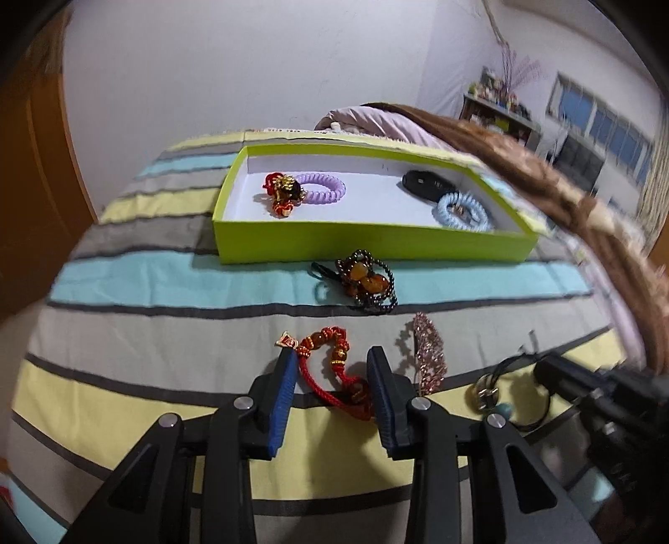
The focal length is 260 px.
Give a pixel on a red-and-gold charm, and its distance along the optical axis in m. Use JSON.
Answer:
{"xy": [282, 193], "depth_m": 0.198}

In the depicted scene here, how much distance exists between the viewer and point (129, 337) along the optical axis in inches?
4.60

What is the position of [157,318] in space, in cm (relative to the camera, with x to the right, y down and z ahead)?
(-10.3, 1.8, 12.8)

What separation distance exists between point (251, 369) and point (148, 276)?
10.3 cm

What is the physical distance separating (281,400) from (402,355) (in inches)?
2.97

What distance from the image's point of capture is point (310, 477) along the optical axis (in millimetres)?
88

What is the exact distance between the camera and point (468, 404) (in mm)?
115

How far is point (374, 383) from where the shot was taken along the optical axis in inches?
3.83

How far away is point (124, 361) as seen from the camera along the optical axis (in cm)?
10.7

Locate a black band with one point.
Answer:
[426, 183]

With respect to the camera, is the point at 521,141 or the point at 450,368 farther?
the point at 521,141

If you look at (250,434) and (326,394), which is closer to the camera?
(250,434)

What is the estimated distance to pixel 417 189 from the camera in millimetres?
246

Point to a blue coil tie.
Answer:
(464, 211)

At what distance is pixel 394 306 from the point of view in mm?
155

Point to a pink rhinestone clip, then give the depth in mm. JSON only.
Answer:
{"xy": [428, 356], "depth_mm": 131}

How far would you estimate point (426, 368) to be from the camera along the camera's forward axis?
126 millimetres

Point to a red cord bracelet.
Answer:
[330, 364]

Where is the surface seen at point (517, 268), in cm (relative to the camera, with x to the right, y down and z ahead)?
(18.0, -1.9, 19.9)

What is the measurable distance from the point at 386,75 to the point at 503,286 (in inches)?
65.87

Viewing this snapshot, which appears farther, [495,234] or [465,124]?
[465,124]

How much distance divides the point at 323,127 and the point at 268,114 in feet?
2.028

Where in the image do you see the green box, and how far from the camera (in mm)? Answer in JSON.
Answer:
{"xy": [376, 247], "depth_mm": 167}
